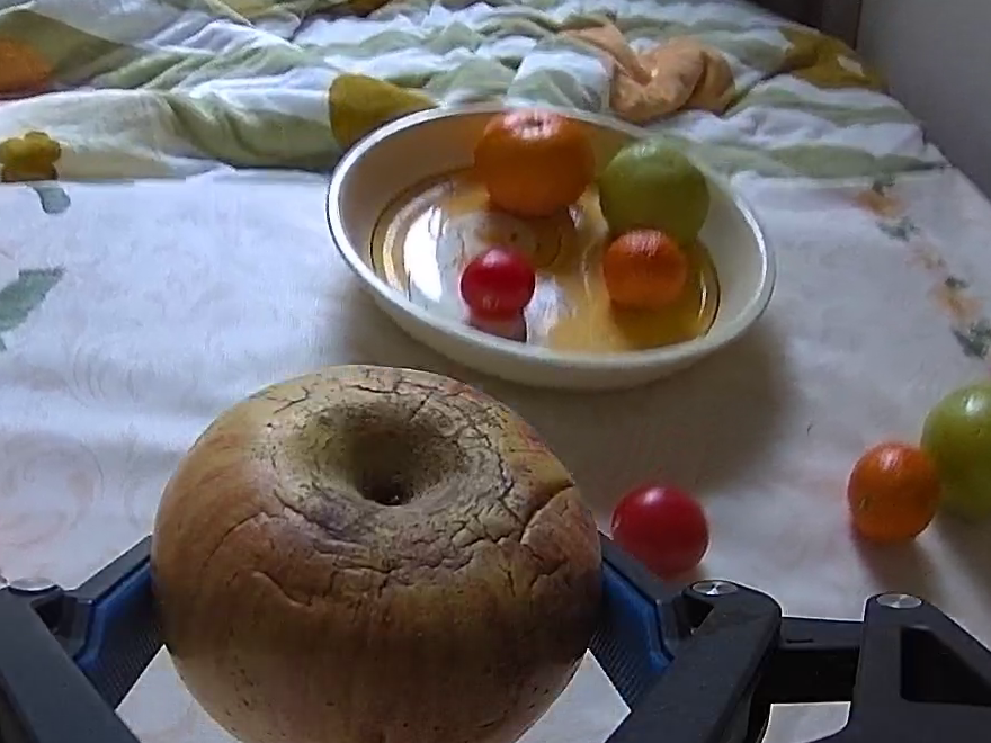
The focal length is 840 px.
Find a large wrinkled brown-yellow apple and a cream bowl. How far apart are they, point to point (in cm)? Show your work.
Large wrinkled brown-yellow apple: pixel (375, 575), depth ≈ 9.9 cm
Cream bowl: pixel (375, 181), depth ≈ 38.6 cm
Difference across the image ≈ 10.9 cm
Depth difference = 38.6 - 9.9 = 28.7 cm
Straight-line distance = √(difference across the image² + depth difference²) = √(10.9² + 28.7²) = 30.7 cm
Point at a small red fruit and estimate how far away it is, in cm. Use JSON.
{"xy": [496, 285], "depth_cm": 32.6}
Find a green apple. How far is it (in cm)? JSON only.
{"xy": [980, 448], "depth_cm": 25.1}
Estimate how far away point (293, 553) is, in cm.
10.1
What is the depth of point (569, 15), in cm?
100.1
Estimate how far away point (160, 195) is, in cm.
41.4
